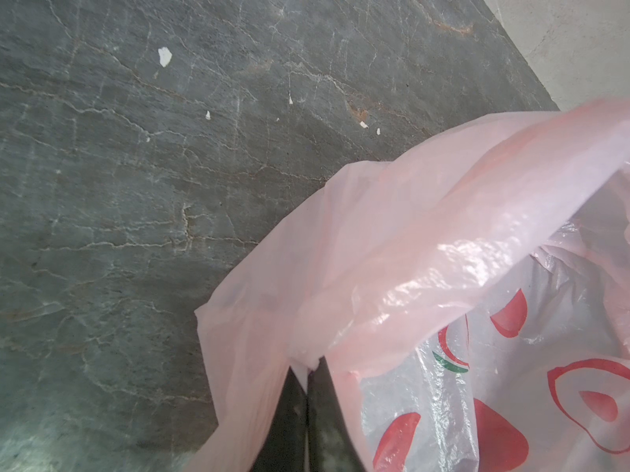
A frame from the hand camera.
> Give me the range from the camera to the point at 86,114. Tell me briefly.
The range from the camera to the point at 86,114 is 4.5 inches.
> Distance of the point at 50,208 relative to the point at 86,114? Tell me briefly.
Taking depth into account, the point at 86,114 and the point at 50,208 are 1.6 inches apart.
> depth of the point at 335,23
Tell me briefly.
The camera is separated from the point at 335,23 by 7.6 inches.
